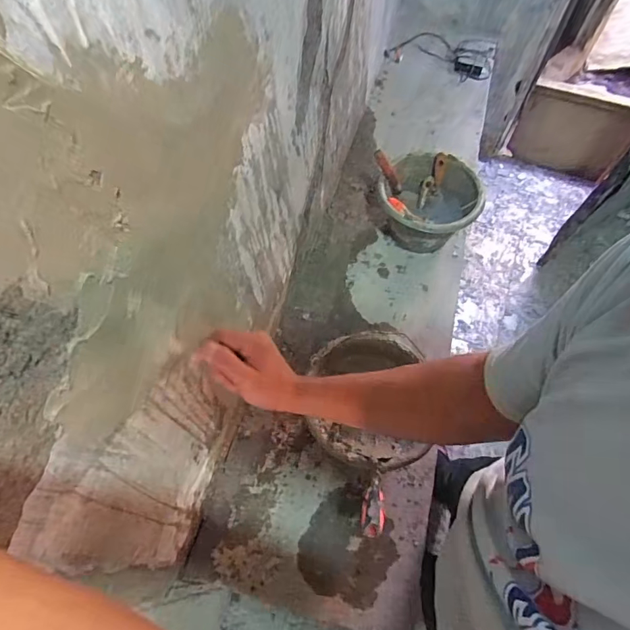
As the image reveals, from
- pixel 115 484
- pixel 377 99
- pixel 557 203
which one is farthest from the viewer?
pixel 557 203

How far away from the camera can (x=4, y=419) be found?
346 mm

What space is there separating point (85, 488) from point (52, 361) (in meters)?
0.171

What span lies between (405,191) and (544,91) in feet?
3.666

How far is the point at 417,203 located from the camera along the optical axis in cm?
110.7

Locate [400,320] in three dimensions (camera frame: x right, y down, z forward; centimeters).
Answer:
(20.9, 1.4, 105.2)

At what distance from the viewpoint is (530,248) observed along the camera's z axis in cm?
183.7

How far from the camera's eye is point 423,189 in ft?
3.682

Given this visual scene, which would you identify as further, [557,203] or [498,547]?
[557,203]

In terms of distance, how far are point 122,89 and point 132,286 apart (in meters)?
0.182

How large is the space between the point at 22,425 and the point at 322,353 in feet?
1.780

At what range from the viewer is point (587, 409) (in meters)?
0.259

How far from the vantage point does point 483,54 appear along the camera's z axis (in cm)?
150.8

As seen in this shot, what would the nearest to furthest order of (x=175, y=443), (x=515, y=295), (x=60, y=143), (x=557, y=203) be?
(x=60, y=143), (x=175, y=443), (x=515, y=295), (x=557, y=203)

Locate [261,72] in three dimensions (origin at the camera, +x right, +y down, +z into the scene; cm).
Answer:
(-7.6, -34.8, 62.2)

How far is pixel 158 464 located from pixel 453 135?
1311mm

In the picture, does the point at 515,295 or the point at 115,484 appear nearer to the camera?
the point at 115,484

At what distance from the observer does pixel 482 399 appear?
1.506 ft

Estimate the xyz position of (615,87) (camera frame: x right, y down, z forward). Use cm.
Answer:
(155.7, -117.5, 222.1)

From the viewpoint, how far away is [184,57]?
441 millimetres

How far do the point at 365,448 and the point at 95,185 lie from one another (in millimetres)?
578

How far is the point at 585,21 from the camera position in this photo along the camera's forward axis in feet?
6.547

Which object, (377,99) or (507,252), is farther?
(507,252)
